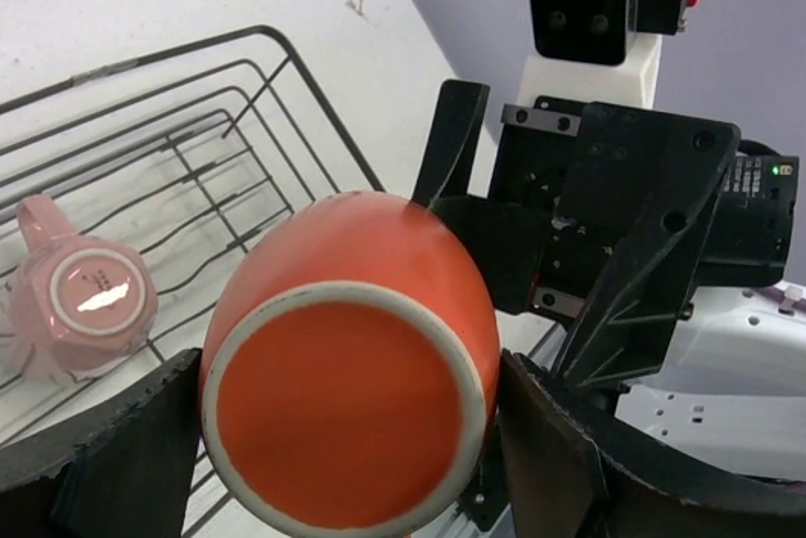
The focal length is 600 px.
> In photo terms, if a rope tied to the pink cup located at (75,310) is pulled rightwards, does the pink cup located at (75,310) move toward the centre or away from the centre?
toward the centre
> With sorted(objs, key=lambda o: -o.x), would the pink cup located at (75,310) appear after or before a detection at the image's centre column?
after
> Pulled directly away from the camera, would the orange cup located at (351,348) lead the way ahead of the handle located at (42,221)?
no
> Taking image rows numbered from the top, is the row of the handle located at (42,221) minus the row of the pink cup located at (75,310) negative or positive?
negative
> With x counting up from the image's left edge, would assigning the handle located at (42,221)'s x to the orange cup located at (351,348) by mistake give an x that is too large or too small?
too small
> Is it false that the orange cup located at (351,348) is closer to the camera than the handle located at (42,221)?
no
